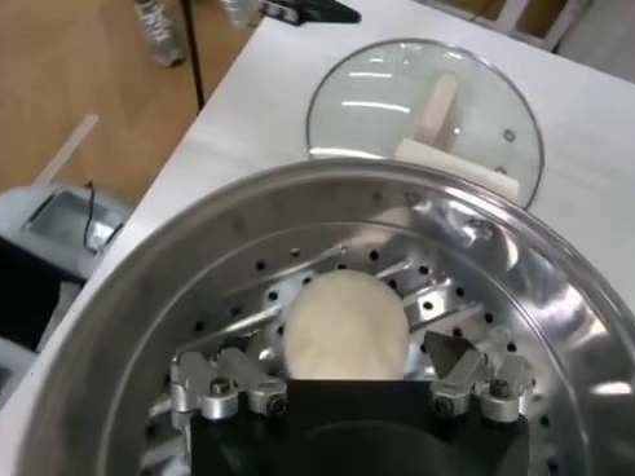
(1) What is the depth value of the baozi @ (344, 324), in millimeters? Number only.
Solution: 224
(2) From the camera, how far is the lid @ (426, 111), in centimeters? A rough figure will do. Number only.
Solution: 42
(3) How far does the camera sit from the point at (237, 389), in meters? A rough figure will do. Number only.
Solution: 0.15
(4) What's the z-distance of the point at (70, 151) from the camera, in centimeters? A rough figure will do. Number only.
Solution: 138
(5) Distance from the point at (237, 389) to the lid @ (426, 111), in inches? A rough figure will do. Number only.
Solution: 14
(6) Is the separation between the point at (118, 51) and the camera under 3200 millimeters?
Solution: yep
